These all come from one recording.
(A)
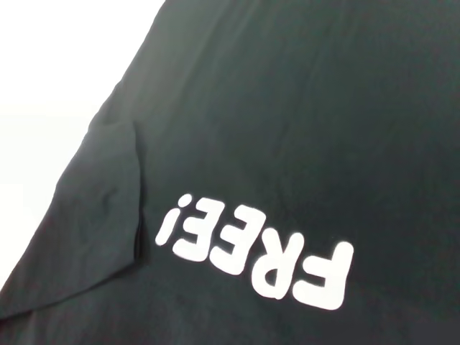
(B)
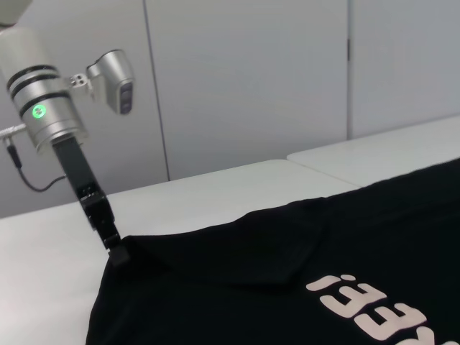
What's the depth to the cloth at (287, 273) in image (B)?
It's 44.6 cm away.
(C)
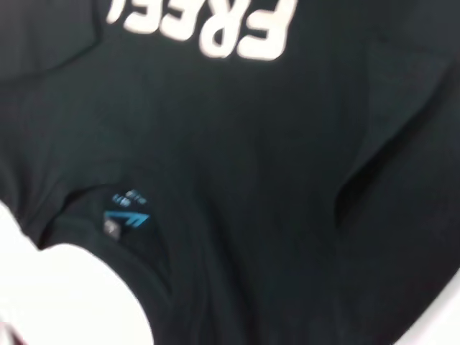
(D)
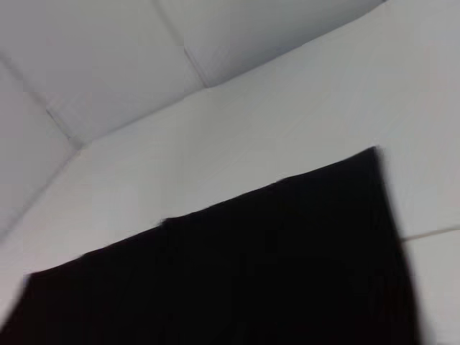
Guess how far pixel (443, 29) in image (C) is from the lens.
Its depth is about 24.5 cm.
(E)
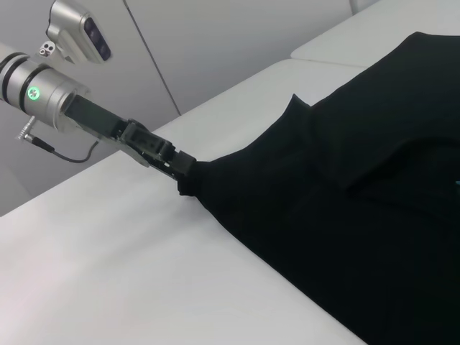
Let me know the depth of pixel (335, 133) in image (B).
Maybe 96.6 cm.
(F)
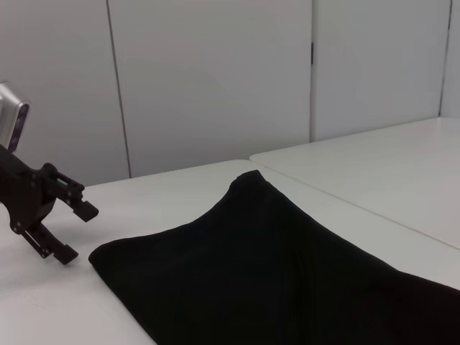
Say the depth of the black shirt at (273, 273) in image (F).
About 44.7 cm from the camera.
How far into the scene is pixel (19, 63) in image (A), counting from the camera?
Somewhere near 73.9 cm.
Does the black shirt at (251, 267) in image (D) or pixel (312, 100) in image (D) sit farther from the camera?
Pixel (312, 100) in image (D) is the more distant one.
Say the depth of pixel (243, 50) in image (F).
The camera is 87.4 cm from pixel (243, 50) in image (F).
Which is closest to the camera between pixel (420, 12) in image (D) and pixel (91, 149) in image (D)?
The nearer one is pixel (420, 12) in image (D).
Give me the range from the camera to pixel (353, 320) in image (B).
The camera is 36.5 cm from pixel (353, 320) in image (B).
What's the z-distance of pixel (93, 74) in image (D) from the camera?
It's 98.2 cm away.
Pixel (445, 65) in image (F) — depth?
Maybe 108.9 cm.
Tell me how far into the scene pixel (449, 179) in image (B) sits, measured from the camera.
Approximately 66.4 cm.
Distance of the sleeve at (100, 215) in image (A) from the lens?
Somewhere near 44.2 cm.
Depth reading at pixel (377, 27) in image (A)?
Estimated at 37.5 cm.
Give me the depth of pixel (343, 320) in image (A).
I'd estimate 27.8 cm.
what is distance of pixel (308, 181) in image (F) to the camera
That's 72.1 cm.
